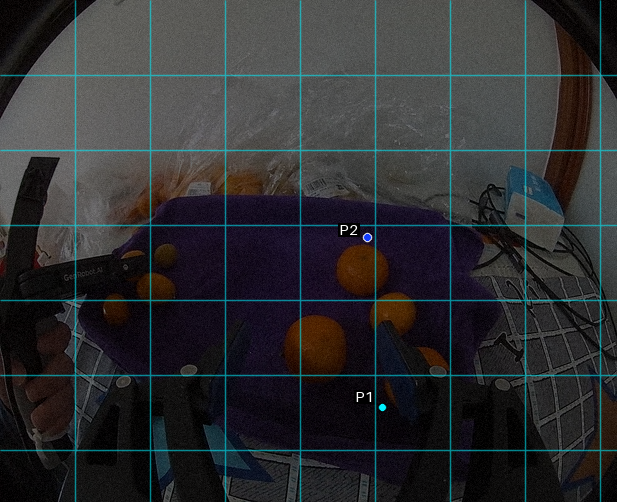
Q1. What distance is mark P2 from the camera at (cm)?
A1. 22

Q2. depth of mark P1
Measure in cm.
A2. 12

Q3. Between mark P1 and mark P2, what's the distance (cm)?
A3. 15

